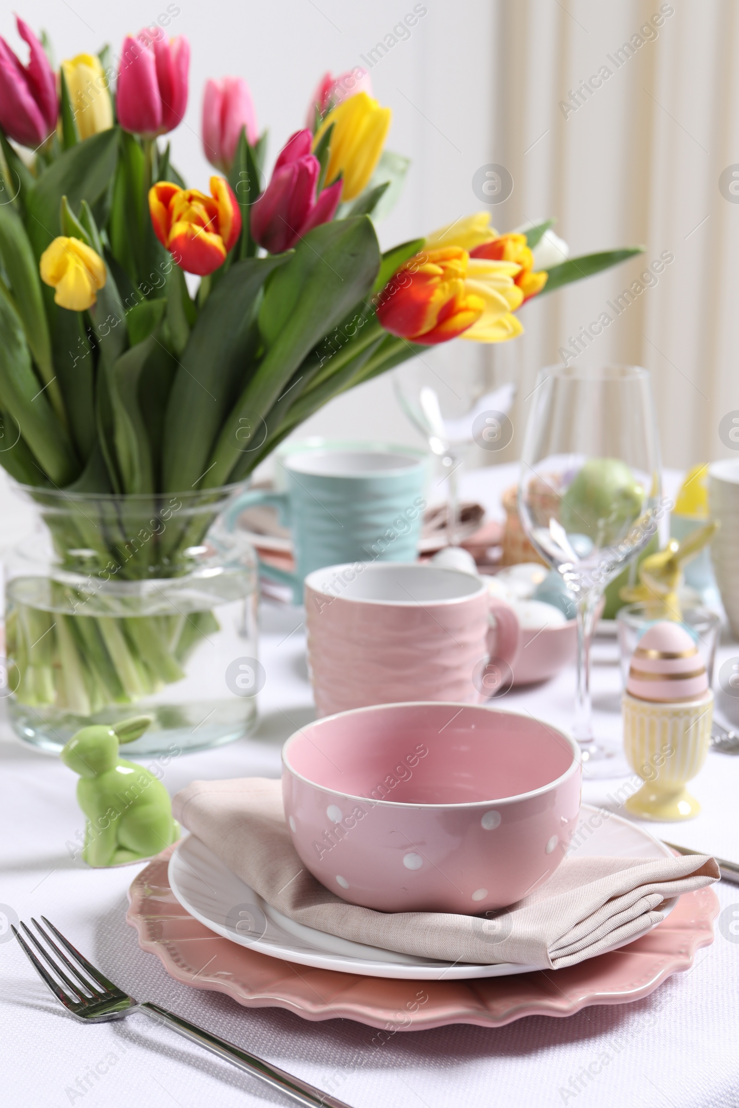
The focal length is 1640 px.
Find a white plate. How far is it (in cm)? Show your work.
Location: (346, 955)
Endpoints: (199, 920), (674, 902)
Size in the image = √((674 − 199)² + (920 − 902)²) = 475 px
True size ≈ 21.5 cm
Distance from the camera = focal length × true size ÷ size in the image = 1640 × 21.5 ÷ 475 = 74.2 cm
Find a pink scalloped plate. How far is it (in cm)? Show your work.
Location: (410, 997)
Endpoints: (140, 944), (685, 966)
Size in the image = √((685 − 140)² + (966 − 944)²) = 545 px
True size ≈ 23.5 cm
Distance from the camera = focal length × true size ÷ size in the image = 1640 × 23.5 ÷ 545 = 70.7 cm
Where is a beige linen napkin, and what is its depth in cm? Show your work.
Location: (448, 937)
Endpoints: (178, 818), (714, 880)
Size in the image = √((714 − 178)² + (880 − 818)²) = 540 px
True size ≈ 24.0 cm
Distance from the camera = focal length × true size ÷ size in the image = 1640 × 24.0 ÷ 540 = 72.9 cm
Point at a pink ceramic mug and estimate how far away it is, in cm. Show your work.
Location: (404, 635)
Endpoints: (307, 630), (517, 640)
Size in the image = √((517 − 307)² + (640 − 630)²) = 210 px
True size ≈ 12.5 cm
Distance from the camera = focal length × true size ÷ size in the image = 1640 × 12.5 ÷ 210 = 97.6 cm
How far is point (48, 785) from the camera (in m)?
0.97
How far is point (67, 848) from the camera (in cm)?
87.7
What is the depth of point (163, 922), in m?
0.75
